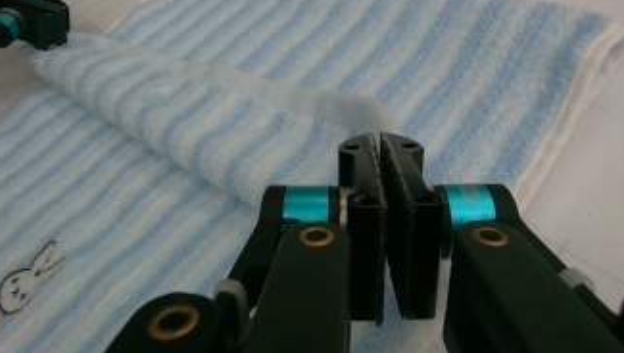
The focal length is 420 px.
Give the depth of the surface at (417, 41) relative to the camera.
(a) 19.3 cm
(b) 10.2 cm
a
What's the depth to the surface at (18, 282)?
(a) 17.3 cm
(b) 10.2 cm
a
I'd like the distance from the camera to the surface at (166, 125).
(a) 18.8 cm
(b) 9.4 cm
a
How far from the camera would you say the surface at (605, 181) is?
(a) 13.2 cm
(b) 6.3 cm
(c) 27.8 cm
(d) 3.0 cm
a
